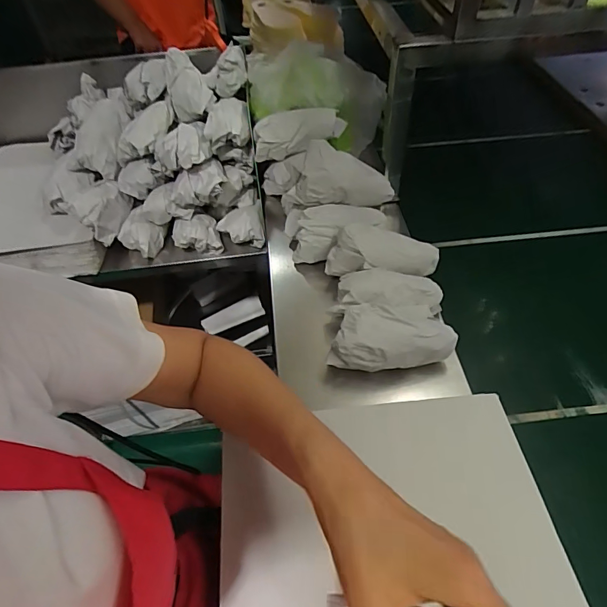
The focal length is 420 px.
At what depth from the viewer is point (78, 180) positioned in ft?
2.465

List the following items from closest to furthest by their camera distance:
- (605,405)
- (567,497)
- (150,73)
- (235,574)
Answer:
(235,574) → (567,497) → (605,405) → (150,73)

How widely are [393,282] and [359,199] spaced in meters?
0.162

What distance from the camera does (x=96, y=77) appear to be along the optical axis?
0.851 metres

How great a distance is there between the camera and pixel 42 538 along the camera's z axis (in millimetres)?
222

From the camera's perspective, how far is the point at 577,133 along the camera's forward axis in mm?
899

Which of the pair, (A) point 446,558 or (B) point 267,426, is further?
(B) point 267,426

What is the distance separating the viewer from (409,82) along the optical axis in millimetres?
612

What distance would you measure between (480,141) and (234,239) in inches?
23.60

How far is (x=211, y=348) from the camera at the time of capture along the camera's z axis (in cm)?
39.9

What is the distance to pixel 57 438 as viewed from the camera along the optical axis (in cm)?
24.9

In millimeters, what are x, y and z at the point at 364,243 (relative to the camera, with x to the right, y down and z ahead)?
(87, -86, 599)

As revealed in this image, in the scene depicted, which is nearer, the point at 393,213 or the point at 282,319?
the point at 393,213

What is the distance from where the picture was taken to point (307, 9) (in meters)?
1.053

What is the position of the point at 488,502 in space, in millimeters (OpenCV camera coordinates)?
(172, 185, 391)

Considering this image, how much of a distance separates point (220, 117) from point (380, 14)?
0.375 m

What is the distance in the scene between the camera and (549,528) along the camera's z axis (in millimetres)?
365

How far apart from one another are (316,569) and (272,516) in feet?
0.186

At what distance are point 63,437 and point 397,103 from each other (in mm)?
661

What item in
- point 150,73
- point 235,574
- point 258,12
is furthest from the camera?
point 258,12

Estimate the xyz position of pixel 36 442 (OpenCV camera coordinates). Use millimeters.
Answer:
(-148, 77, 233)

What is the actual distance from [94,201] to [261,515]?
57.7 centimetres

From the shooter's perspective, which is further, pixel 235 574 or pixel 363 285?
pixel 363 285
